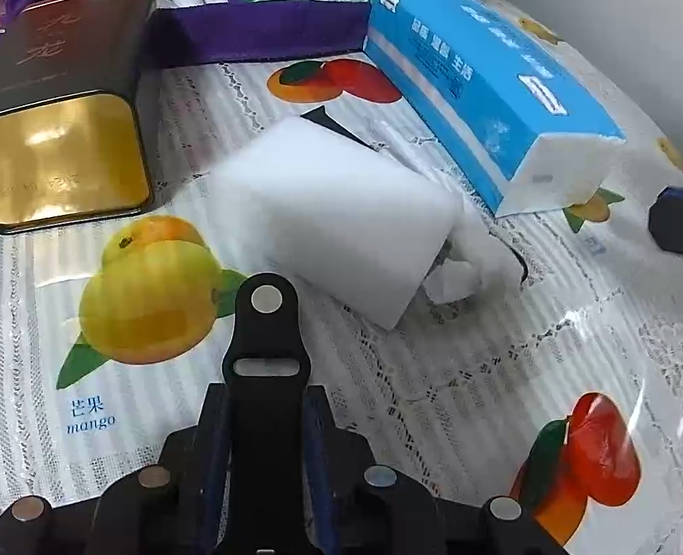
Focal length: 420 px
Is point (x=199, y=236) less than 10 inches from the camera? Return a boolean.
True

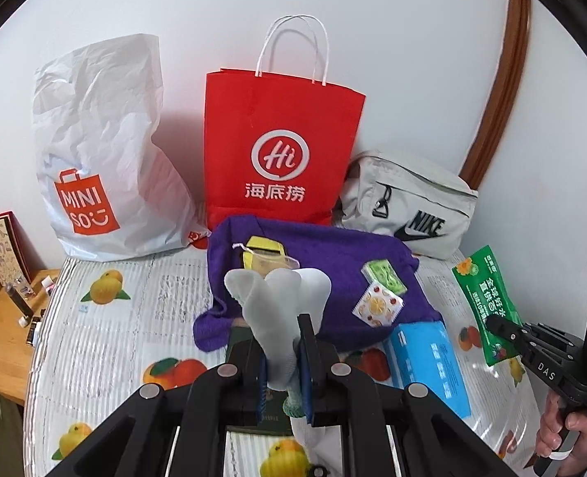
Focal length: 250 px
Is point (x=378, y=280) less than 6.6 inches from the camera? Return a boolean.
False

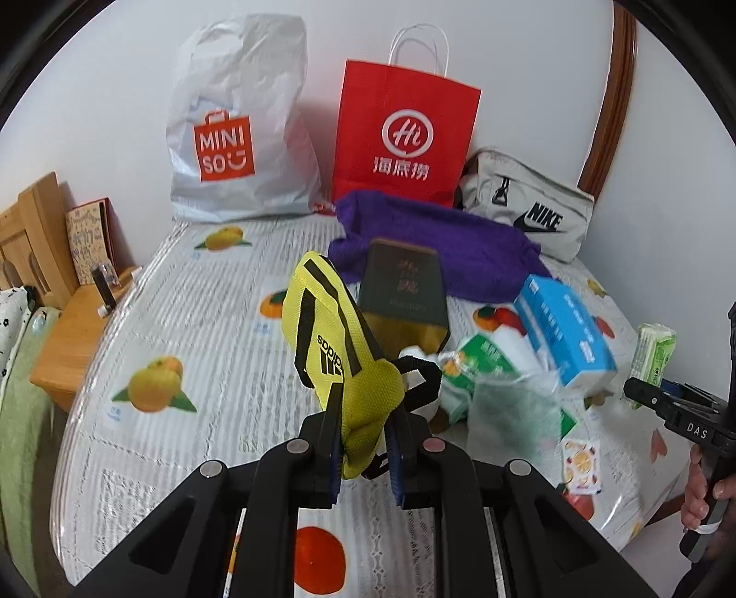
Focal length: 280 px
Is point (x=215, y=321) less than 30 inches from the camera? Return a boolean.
True

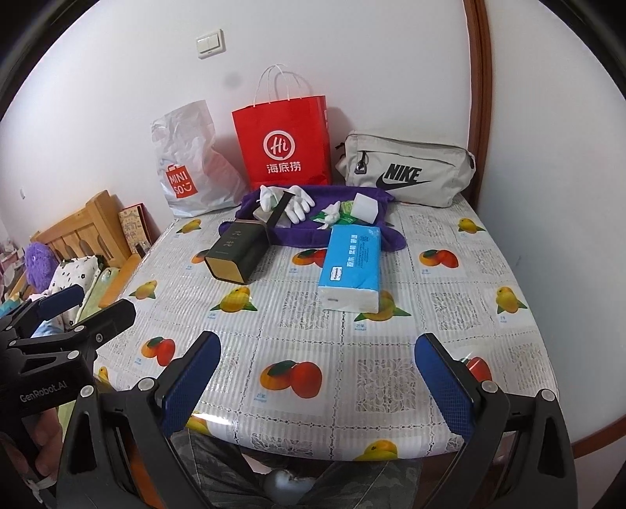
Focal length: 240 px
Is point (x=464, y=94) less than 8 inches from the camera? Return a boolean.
False

